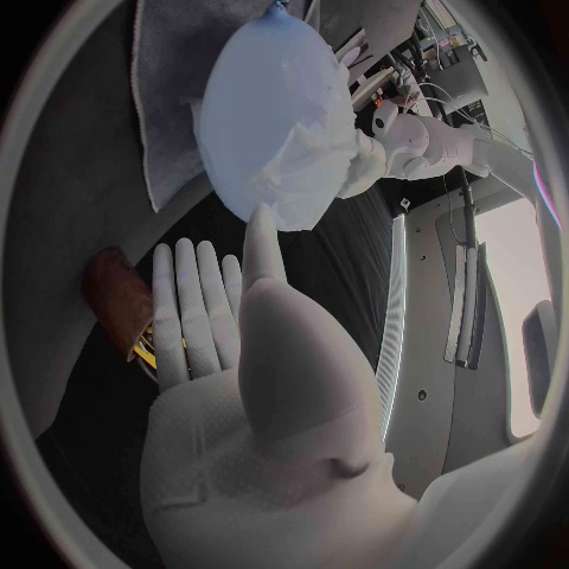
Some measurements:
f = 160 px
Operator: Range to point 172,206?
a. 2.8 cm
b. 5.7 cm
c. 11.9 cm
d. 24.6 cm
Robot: d. 24.6 cm
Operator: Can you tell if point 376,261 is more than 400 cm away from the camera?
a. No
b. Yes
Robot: a. No
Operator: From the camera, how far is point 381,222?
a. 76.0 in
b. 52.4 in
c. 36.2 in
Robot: a. 76.0 in
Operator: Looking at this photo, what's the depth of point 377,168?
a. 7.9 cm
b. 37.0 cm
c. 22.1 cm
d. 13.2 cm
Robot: c. 22.1 cm
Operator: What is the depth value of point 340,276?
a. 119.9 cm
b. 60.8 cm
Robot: a. 119.9 cm
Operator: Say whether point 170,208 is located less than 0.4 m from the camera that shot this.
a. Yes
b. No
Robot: a. Yes
